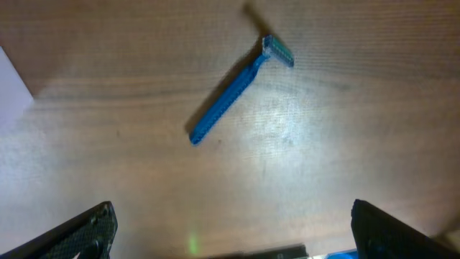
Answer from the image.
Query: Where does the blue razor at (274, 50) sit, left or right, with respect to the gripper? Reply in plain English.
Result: Right, judging by the image.
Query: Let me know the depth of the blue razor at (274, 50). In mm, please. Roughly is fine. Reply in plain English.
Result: It's roughly 163 millimeters from the lens.
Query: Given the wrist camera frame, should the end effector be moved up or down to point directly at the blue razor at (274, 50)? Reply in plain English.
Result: Shift up, then it points at the blue razor at (274, 50).
